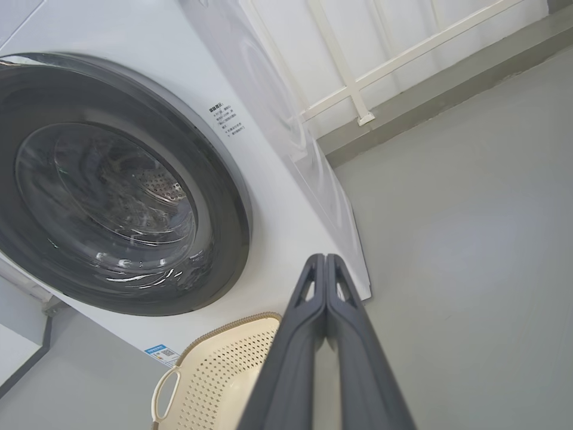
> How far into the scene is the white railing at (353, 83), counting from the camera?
I'd estimate 1.139 meters.
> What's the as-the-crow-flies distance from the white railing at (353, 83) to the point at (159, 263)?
0.971 meters
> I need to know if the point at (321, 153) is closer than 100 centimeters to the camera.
Yes
